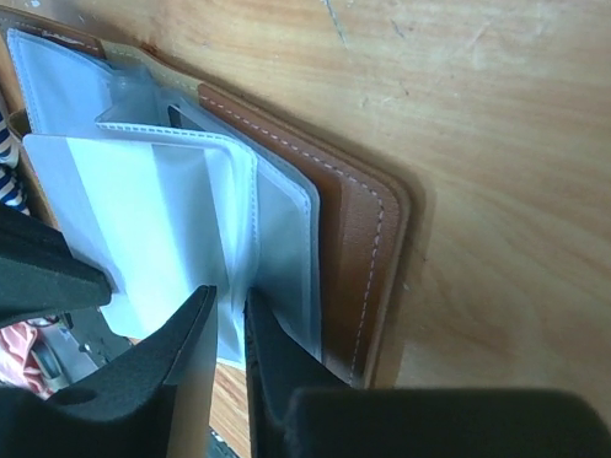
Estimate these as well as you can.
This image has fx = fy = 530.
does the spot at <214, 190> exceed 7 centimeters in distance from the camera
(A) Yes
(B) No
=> (A) Yes
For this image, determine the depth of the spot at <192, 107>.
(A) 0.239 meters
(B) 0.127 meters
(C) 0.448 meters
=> (B) 0.127 meters
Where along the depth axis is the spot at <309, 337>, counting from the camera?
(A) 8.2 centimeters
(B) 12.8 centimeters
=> (B) 12.8 centimeters
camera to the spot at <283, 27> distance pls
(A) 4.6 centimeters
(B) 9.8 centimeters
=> (B) 9.8 centimeters
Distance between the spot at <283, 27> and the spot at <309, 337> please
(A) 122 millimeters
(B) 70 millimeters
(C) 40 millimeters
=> (B) 70 millimeters
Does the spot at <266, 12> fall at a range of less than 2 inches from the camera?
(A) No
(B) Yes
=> (A) No
